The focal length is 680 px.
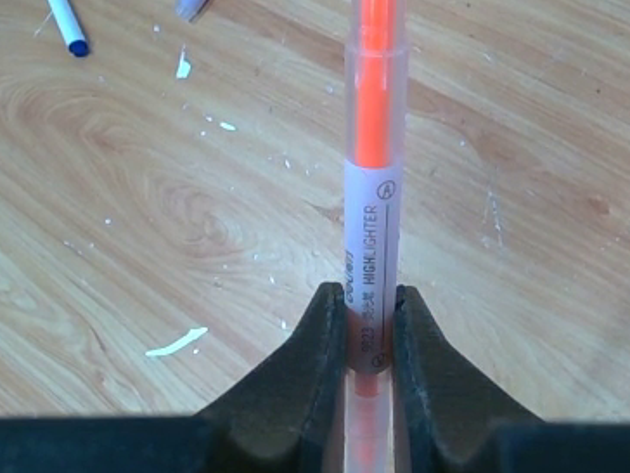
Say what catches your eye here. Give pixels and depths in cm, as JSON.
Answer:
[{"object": "orange highlighter pen", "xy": [374, 94], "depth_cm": 10.1}]

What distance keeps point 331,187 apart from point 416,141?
44 mm

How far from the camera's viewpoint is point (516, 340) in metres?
0.275

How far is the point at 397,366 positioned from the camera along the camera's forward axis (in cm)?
11.8

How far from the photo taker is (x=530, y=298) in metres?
0.275

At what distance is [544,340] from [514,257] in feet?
0.119

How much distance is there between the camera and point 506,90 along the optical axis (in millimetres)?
287

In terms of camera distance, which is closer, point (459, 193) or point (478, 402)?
point (478, 402)

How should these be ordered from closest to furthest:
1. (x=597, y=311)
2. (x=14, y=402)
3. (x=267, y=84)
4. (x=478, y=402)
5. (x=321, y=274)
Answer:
(x=478, y=402) < (x=597, y=311) < (x=321, y=274) < (x=267, y=84) < (x=14, y=402)

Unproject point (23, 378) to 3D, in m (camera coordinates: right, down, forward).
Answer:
(-0.146, 0.071, 0.356)

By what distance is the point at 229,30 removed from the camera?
1.111ft

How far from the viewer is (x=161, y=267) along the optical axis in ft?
1.103

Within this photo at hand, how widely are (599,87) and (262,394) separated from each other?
0.239m

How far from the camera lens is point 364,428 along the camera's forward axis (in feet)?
0.483

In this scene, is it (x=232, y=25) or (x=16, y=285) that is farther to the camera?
(x=16, y=285)

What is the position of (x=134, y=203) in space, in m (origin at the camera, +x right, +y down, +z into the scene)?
(-0.089, -0.017, 0.346)

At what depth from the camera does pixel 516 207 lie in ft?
0.920

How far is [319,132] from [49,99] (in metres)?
0.157
